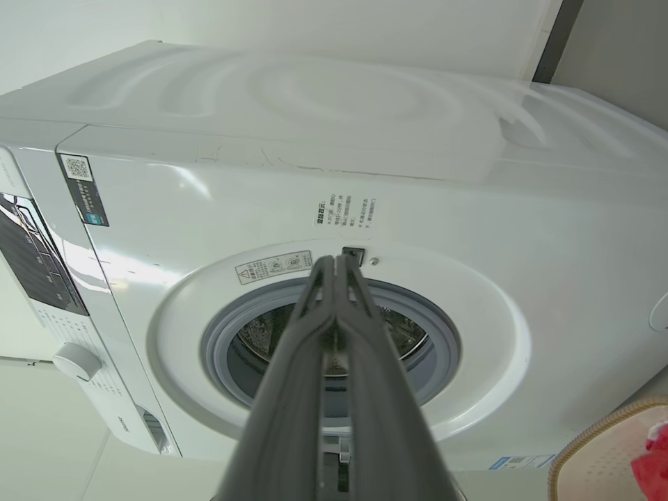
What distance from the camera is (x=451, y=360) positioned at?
1.486 ft

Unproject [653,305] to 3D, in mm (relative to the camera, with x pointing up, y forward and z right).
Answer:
(-61, 370, 353)

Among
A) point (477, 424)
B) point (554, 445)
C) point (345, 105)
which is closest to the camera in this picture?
point (345, 105)

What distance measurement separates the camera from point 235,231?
29.7 cm

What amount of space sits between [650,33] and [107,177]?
801 millimetres

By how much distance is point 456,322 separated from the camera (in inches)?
16.24

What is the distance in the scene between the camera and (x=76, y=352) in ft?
1.370

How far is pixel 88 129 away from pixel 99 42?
0.626m

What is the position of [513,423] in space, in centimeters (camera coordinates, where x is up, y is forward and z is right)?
(-27.4, 53.9, 28.4)

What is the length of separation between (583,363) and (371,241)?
1.157ft

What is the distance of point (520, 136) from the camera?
39.2 cm

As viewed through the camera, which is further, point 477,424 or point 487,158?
point 477,424

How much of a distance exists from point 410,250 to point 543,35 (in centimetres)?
72.2

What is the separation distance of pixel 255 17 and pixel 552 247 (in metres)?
0.719

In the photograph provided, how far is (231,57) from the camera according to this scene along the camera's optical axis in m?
0.583

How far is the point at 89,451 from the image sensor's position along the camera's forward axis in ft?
3.715

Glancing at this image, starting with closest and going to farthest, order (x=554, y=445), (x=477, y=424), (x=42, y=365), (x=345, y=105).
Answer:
1. (x=345, y=105)
2. (x=477, y=424)
3. (x=554, y=445)
4. (x=42, y=365)

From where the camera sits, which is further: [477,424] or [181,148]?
[477,424]

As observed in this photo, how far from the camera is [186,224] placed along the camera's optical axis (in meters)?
0.293

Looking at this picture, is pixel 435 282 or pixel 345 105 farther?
pixel 345 105

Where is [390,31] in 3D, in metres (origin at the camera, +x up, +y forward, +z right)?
(0.470, 0.725, 0.121)

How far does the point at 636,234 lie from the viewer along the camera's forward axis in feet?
1.011

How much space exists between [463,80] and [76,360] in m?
0.761
